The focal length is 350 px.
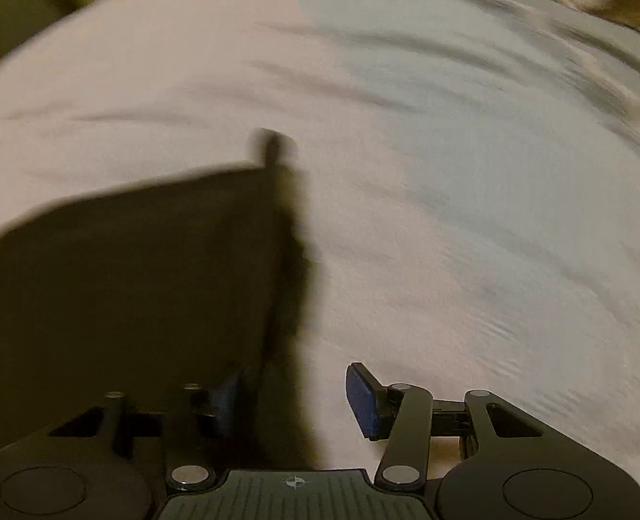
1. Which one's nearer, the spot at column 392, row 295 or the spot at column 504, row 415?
spot at column 504, row 415
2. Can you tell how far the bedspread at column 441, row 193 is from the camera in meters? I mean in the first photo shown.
0.213
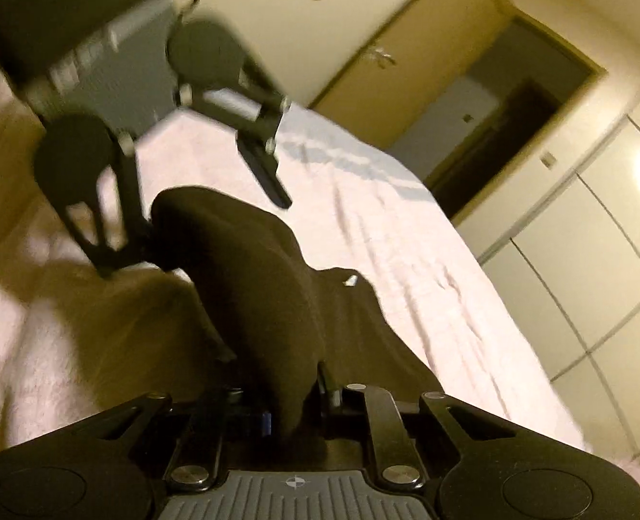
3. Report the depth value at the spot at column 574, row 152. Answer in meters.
1.698
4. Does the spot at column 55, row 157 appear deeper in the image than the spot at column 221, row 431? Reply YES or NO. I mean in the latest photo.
YES
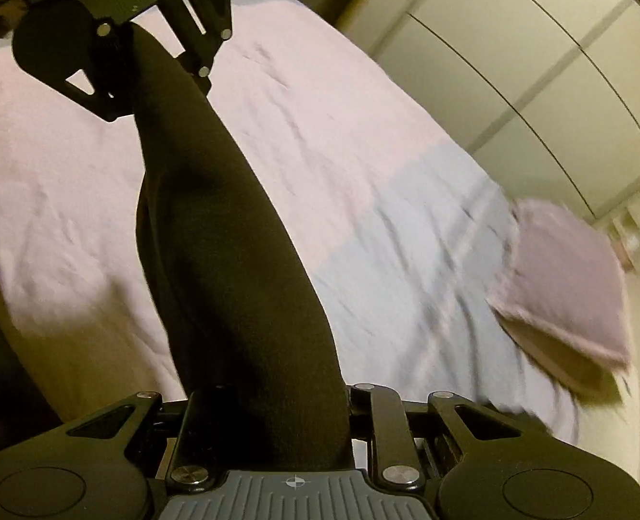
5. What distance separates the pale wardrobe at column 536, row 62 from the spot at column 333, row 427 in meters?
2.184
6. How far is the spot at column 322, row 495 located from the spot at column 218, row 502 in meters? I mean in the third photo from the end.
0.017
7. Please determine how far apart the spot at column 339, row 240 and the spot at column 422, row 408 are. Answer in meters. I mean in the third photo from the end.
0.132
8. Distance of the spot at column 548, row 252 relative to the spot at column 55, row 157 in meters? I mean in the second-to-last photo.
2.229
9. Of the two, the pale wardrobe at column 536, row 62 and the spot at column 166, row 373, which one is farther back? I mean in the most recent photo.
pale wardrobe at column 536, row 62
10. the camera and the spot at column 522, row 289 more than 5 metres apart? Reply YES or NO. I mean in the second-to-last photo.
NO
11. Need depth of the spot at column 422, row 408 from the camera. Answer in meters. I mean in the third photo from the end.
0.086
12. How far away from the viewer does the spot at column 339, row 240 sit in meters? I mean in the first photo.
0.207
